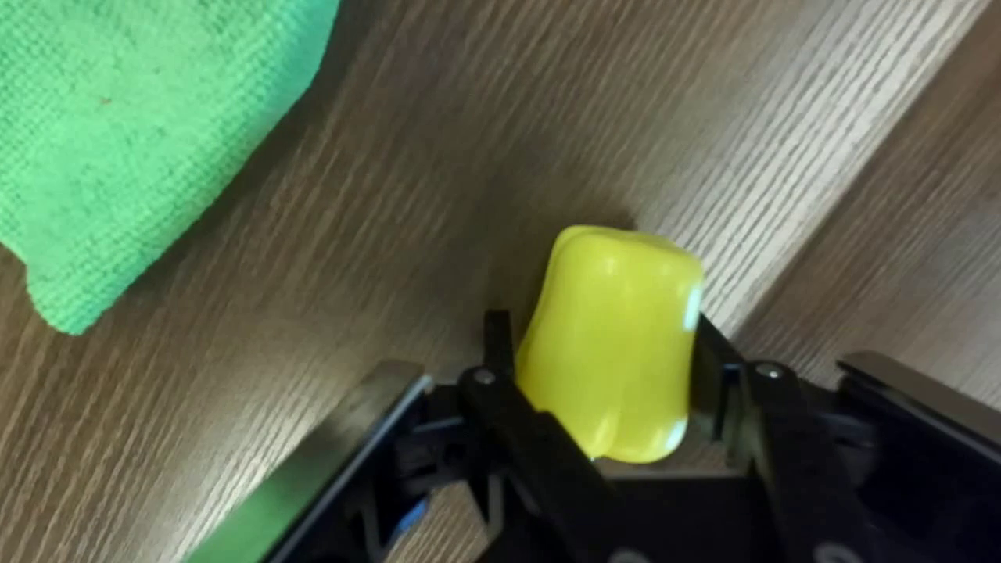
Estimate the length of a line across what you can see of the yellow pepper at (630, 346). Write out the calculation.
Actual span ≈ 4.3 cm
Opposite edges: (525, 333), (692, 355)
Span in the image = √((692 − 525)² + (355 − 333)²) = 168 px
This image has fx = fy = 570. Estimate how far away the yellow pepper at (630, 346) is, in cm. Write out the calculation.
Depth = focal length × actual span / span in the image = 570 × 4.3 / 168 = 14.6 cm
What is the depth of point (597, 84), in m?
0.15
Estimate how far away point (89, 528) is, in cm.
18.0
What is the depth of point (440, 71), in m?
0.14
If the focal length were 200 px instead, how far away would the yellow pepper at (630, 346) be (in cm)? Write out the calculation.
Depth = focal length × actual span / span in the image = 200 × 4.3 / 168 = 5.1 cm
